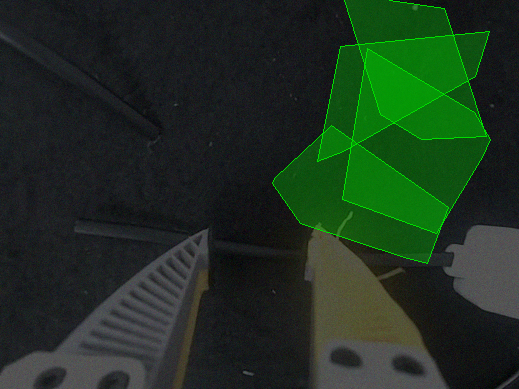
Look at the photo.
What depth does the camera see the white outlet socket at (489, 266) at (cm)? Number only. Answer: 13.4
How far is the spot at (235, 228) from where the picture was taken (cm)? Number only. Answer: 13.7
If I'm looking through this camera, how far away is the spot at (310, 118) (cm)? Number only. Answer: 13.7
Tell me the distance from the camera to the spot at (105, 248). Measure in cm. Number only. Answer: 13.2
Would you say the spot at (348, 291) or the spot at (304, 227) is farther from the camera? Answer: spot at (304, 227)
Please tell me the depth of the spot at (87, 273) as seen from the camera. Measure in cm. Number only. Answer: 13.3
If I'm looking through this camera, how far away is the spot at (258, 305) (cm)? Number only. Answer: 14.0
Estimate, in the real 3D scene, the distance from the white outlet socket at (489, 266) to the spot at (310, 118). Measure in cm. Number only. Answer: 8.4
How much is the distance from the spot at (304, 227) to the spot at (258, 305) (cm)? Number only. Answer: 3.4
